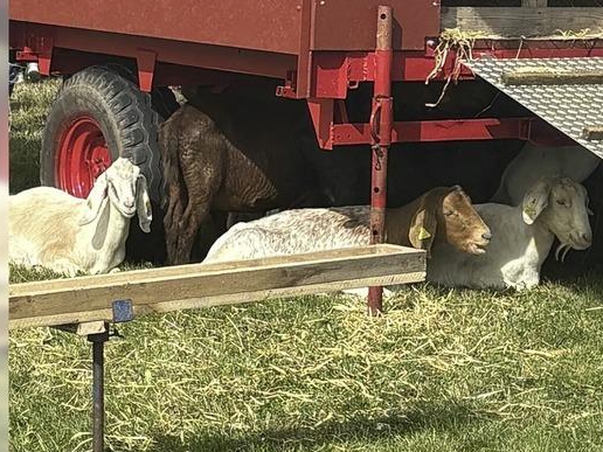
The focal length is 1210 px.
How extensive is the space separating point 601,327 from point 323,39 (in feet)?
6.97

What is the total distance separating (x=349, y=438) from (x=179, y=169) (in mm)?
3218

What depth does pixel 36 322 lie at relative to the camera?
3.54 meters

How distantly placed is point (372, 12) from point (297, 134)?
1.69 m

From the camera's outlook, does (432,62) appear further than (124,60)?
No

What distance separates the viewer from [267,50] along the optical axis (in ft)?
20.3

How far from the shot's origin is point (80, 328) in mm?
3672

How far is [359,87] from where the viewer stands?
7092mm

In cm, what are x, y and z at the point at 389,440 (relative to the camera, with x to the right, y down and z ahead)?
(34, 82, 462)

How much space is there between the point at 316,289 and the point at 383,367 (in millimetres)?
1684

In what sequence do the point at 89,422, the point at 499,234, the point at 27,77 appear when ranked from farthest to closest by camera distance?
the point at 27,77 > the point at 499,234 > the point at 89,422

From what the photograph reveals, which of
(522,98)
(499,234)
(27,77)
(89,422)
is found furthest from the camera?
(27,77)

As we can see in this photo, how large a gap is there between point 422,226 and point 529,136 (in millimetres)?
819

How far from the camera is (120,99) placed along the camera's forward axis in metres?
7.95

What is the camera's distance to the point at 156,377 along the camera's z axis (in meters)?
5.36

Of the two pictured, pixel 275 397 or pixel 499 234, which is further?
pixel 499 234

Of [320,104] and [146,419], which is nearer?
[146,419]

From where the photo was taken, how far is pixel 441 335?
617 cm

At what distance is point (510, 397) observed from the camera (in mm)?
5229

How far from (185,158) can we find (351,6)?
6.05 feet

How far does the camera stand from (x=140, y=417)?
15.8ft

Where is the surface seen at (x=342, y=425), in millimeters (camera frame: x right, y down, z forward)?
(164, 791, 4787)

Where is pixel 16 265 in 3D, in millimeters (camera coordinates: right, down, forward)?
(-1756, 245, 7475)
